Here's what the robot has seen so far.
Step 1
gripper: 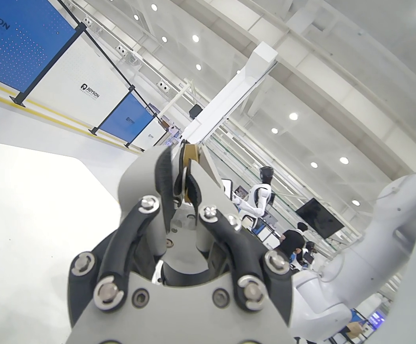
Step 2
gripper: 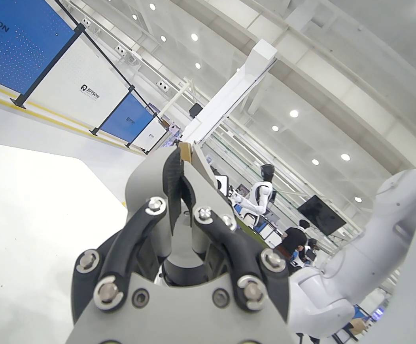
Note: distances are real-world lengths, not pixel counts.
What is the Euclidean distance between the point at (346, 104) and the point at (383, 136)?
1.37 m

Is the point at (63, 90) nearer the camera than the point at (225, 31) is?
yep

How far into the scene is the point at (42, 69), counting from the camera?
1.86 m

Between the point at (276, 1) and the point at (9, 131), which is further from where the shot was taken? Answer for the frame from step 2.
the point at (276, 1)

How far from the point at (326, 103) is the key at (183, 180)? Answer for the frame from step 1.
6.90 m

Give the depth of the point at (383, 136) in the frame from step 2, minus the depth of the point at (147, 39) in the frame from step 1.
-1.38 m

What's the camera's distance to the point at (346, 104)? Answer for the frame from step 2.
5.36 m

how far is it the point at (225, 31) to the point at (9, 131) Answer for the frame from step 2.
6.41 m

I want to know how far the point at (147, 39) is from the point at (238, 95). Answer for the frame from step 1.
4.47 m

